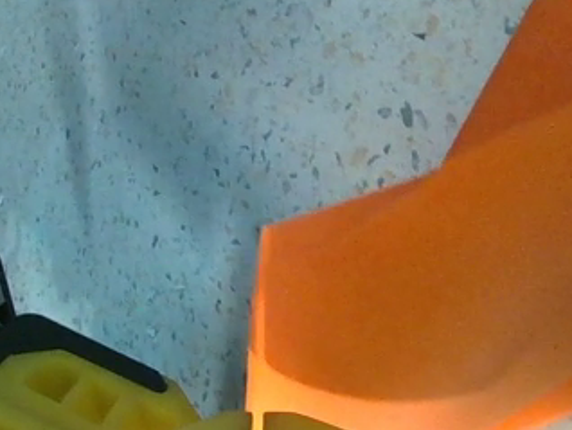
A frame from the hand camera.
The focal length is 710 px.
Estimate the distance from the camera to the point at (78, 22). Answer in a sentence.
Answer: The camera is separated from the point at (78, 22) by 25.5 centimeters.
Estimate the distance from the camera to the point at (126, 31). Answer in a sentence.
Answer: The camera is separated from the point at (126, 31) by 22.8 centimeters.
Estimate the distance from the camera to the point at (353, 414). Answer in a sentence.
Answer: The camera is separated from the point at (353, 414) by 14.4 centimeters.
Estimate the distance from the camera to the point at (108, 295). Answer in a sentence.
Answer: The camera is separated from the point at (108, 295) by 23.1 centimeters.
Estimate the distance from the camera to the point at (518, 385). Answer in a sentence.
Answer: The camera is separated from the point at (518, 385) by 12.1 centimeters.
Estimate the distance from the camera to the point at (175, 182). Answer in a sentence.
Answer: The camera is separated from the point at (175, 182) by 20.4 centimeters.
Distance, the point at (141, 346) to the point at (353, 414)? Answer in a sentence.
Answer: The distance from the point at (141, 346) to the point at (353, 414) is 9.2 centimeters.
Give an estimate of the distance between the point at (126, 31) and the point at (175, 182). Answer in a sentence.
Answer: The estimated distance from the point at (175, 182) to the point at (126, 31) is 6.0 centimeters.
